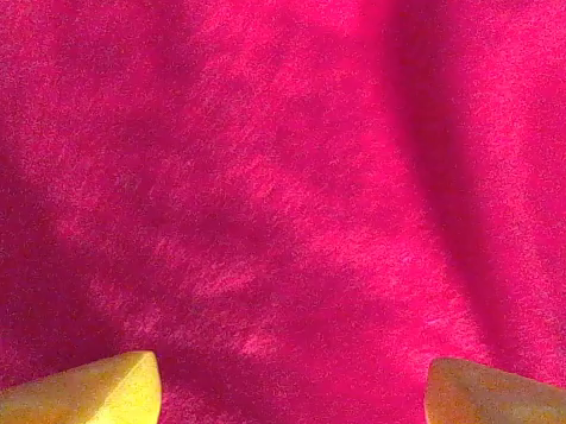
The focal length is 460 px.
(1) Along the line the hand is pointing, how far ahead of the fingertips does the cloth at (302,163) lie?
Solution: ~4.1 cm
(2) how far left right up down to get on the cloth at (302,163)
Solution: Right: 0.2 cm, up: 3.1 cm
